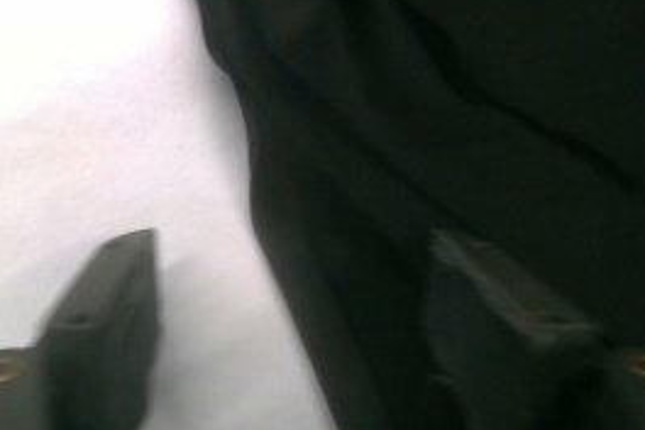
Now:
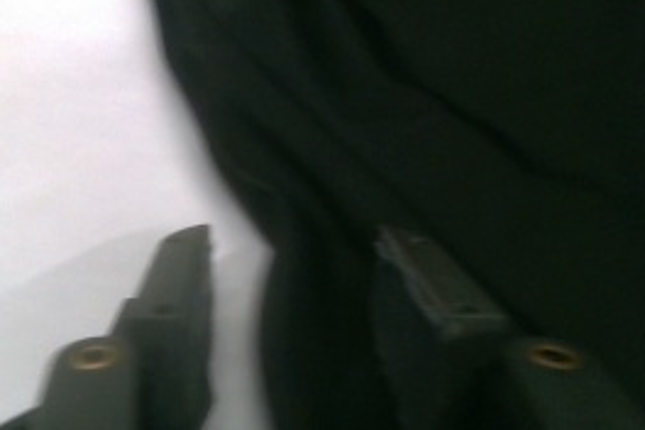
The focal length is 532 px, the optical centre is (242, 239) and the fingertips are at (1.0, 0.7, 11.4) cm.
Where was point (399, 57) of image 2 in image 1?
[471, 74]
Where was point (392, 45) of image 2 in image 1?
[462, 61]
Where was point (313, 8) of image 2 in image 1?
[375, 29]
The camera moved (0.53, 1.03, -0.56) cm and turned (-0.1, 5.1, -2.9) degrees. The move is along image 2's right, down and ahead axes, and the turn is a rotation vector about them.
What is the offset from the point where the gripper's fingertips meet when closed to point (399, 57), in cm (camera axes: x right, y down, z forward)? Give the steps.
Match in image 1: (471, 74)
Lens distortion: small
With the camera's turn undone = (471, 74) rotated by (0.1, -5.1, 2.9) degrees = (425, 89)
Parallax in y = 89 - 57 = 32 px
Pixels from centre = 89 - 239 = -150 px
Depth = (focal length * move down - pixels from centre * move ahead) / parallax = (532 * 1.03 - (-150) * (-0.56)) / 32 = (547.96 - 84) / 32 = 463.96 / 32 = 14.5 cm
Right of the camera = (x - centre x) * depth / focal length = (399 - 242) * 14.5 / 532 = 4.3 cm
Down from the camera = (y - centre y) * depth / focal length = (57 - 239) * 14.5 / 532 = -5.0 cm
From the fingertips = (right, down, depth) - fingertips = (4.3, -5.0, 14.5) - (1.0, 0.7, 11.4) = (3.3, -5.7, 3.1) cm
Is that point where the fingertips would close? no
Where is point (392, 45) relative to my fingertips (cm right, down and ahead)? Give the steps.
Match in image 1: (462, 61)
Lens distortion: small
With the camera's turn undone = (462, 61) rotated by (0.1, -5.1, 2.9) degrees = (417, 76)
Parallax in y = 76 - 45 = 31 px
Pixels from centre = 76 - 239 = -163 px
Depth = (focal length * move down - pixels from centre * move ahead) / parallax = (532 * 1.03 - (-163) * (-0.56)) / 31 = (547.96 - 91.28) / 31 = 456.68 / 31 = 14.7 cm
Right of the camera = (x - centre x) * depth / focal length = (392 - 242) * 14.7 / 532 = 4.1 cm
Down from the camera = (y - centre y) * depth / focal length = (45 - 239) * 14.7 / 532 = -5.4 cm
From the fingertips = (right, down, depth) - fingertips = (4.1, -5.4, 14.7) - (1.0, 0.7, 11.4) = (3.1, -6.1, 3.3) cm
Is that point where the fingertips would close? no
